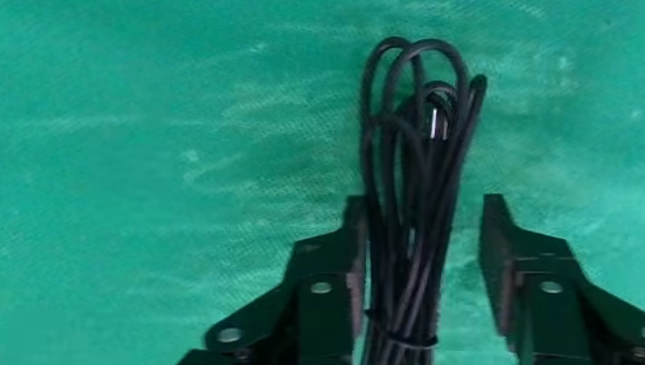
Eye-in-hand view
Give the depth of point (94, 9) relative to the camera. Roughly is fine. Use a full sentence. Answer: The estimated depth of point (94, 9) from the camera is 16 cm.
What's the depth of point (396, 296) in this frame? Roughly is fine. Use a full sentence. Answer: Seen from the camera, point (396, 296) lies at a depth of 17 cm.
Report the depth value at point (553, 46). Roughly is fine. Use a full sentence. Answer: In this image, the depth of point (553, 46) is roughly 16 cm.
What's the range from the camera to point (313, 214)? Roughly is fine. Use a full sentence. Answer: Point (313, 214) lies at roughly 17 cm from the camera.
For this image, is point (598, 224) less than 10 cm away from the camera? Answer: Nope.
So how far away from us is point (255, 207) in this picture? Roughly is fine. Use a full sentence. Answer: From the viewpoint of this photo, point (255, 207) is 17 cm away.
What's the z-distance of point (422, 7) from the camera? Roughly is fine. Use a full sentence. Answer: In this image, the depth of point (422, 7) is roughly 16 cm.
